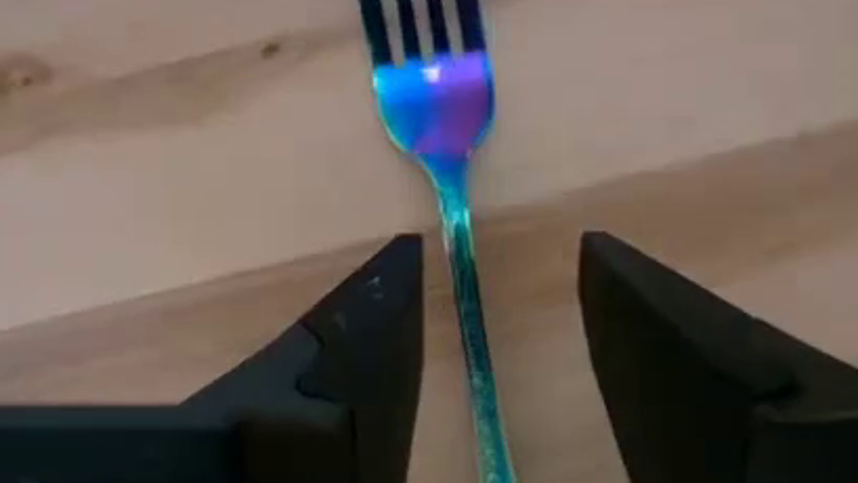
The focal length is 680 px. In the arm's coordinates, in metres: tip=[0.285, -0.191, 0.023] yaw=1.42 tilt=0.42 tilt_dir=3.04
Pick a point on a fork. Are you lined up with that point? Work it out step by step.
Fork: at (433, 82)
Where the gripper would land: (485, 251)
Offset right in the image ≈ -0.011 m
Offset up in the image ≈ 0.036 m
Image right, in the arm's axes = (cos(yaw), sin(yaw)) = (cos(1.42), sin(1.42)) = (0.150, 0.989)
Image up, in the arm's axes = (-sin(yaw), cos(yaw)) = (-0.989, 0.150)
Move = offset right * image right + offset up * image up = -0.011 * (0.150, 0.989) + 0.036 * (-0.989, 0.150) = (-0.037, -0.005) m
Goal = tip + move = (0.285, -0.191) + (-0.037, -0.005) = (0.248, -0.196) m
Distance to move = sqrt((-0.037)^2 + (-0.005)^2) = 0.037 m
Lined up (within 0.02 m)? 0.037 >= 0.02, so no
